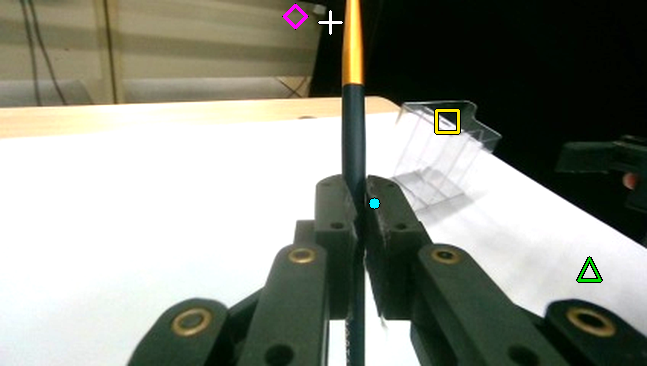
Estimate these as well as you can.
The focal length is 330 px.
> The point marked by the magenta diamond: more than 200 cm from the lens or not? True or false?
False
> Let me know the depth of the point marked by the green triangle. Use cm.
36.3
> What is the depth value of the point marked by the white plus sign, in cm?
134.7
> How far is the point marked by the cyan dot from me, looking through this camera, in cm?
8.4
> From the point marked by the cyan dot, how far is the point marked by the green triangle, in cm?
40.6
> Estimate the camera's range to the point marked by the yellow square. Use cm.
37.0
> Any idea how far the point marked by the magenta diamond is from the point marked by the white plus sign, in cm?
36.2
